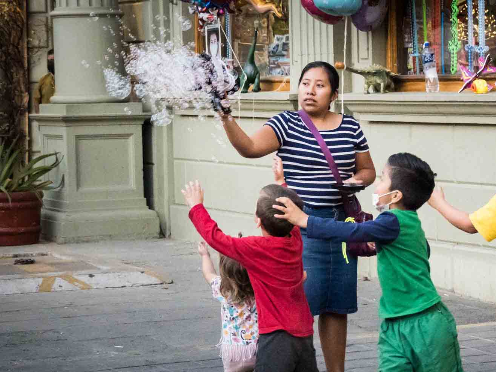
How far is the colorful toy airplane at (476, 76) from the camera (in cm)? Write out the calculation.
Opposite edges: (490, 54), (458, 93)
Physical size ≈ 40.0 cm
Size in pixels = sqrt((490 - 458)^2 + (93 - 54)^2) = 50 px
Focal length ≈ 1980 px
Depth = focal length * physical size / size in pixels = 1980 * 40.0 / 50 = 1584.0 cm
